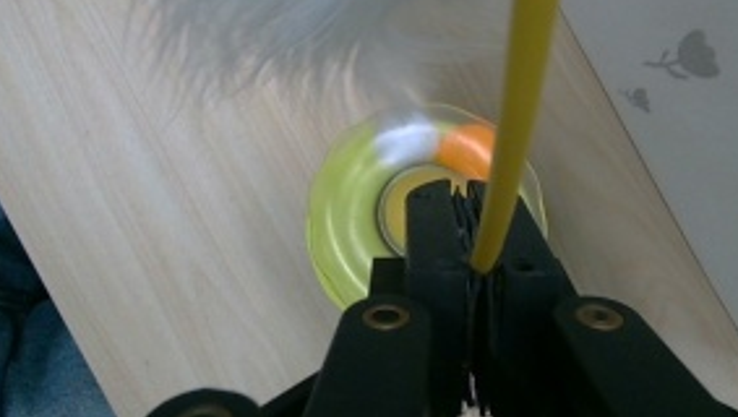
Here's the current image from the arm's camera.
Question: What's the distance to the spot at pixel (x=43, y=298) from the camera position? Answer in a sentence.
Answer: The estimated depth of the spot at pixel (x=43, y=298) from the camera is 14.1 in.

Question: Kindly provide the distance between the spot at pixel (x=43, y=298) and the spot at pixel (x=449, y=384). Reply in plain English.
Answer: Straight-line distance, the spot at pixel (x=43, y=298) to the spot at pixel (x=449, y=384): 13.5 in.

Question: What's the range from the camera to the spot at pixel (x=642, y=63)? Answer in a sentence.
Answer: The picture puts the spot at pixel (x=642, y=63) at a depth of 8.8 in.

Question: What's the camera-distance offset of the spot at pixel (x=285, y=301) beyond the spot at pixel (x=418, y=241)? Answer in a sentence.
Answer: Depth-wise, the spot at pixel (x=285, y=301) exceeds the spot at pixel (x=418, y=241) by 7.0 in.

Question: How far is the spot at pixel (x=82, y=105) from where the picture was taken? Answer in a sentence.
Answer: Relative to the camera, the spot at pixel (x=82, y=105) sits at a depth of 10.9 in.

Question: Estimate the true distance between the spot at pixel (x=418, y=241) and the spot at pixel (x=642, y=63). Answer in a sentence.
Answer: The distance from the spot at pixel (x=418, y=241) to the spot at pixel (x=642, y=63) is 7.0 in.

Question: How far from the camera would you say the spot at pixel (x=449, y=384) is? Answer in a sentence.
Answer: The distance from the camera to the spot at pixel (x=449, y=384) is 3.3 in.

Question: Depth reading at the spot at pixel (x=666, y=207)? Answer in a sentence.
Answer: In this image, the depth of the spot at pixel (x=666, y=207) is roughly 10.7 in.

